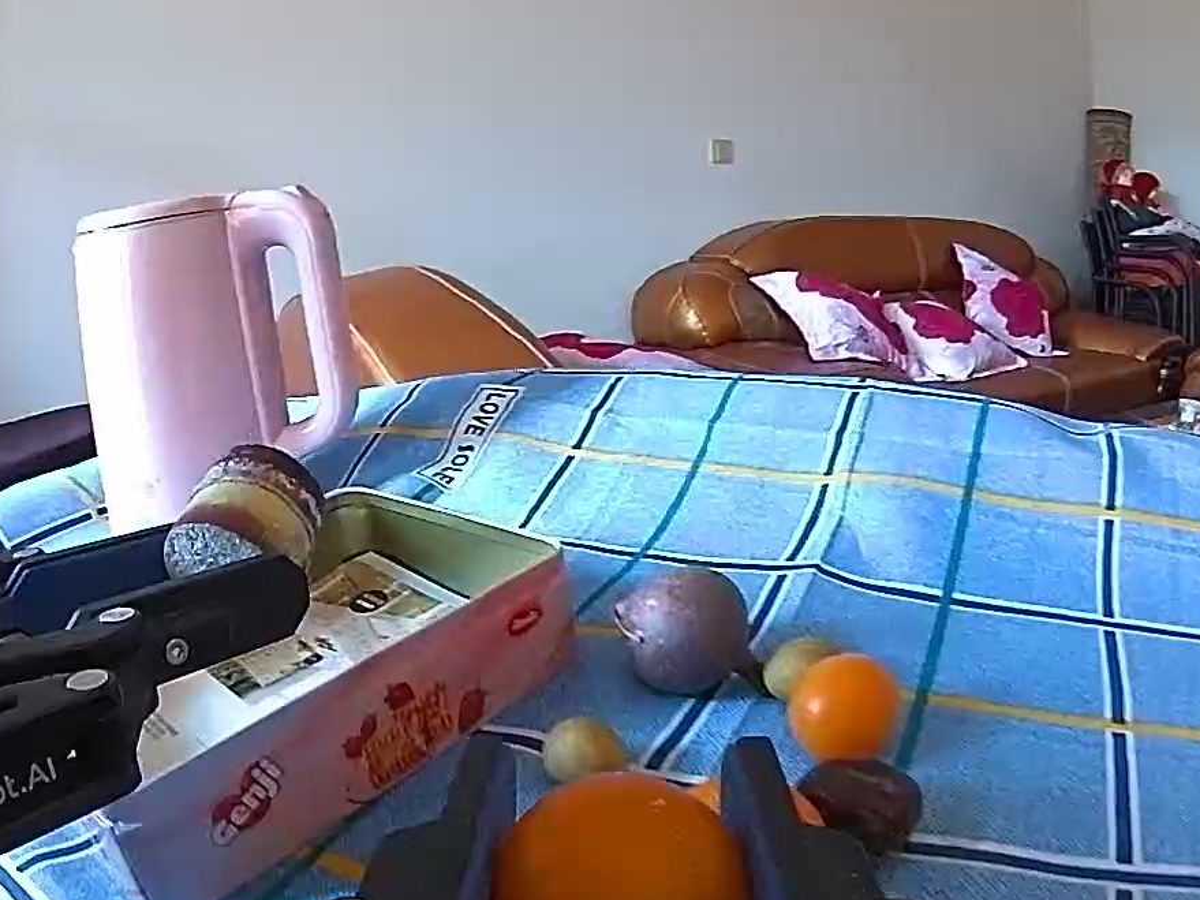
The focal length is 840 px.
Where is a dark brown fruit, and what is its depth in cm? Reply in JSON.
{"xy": [864, 802], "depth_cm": 21.8}
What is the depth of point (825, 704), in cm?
25.9
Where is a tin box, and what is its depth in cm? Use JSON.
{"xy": [356, 738], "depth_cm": 25.1}
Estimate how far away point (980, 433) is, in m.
0.431
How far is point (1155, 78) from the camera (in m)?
3.144
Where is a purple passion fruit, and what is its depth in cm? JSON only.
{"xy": [684, 631], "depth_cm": 29.2}
